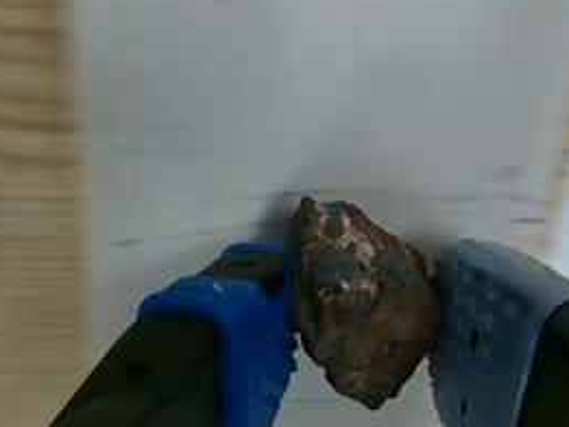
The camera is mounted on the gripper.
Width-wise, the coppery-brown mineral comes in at two centimetres.
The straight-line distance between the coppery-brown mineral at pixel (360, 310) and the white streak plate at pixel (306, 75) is four centimetres.
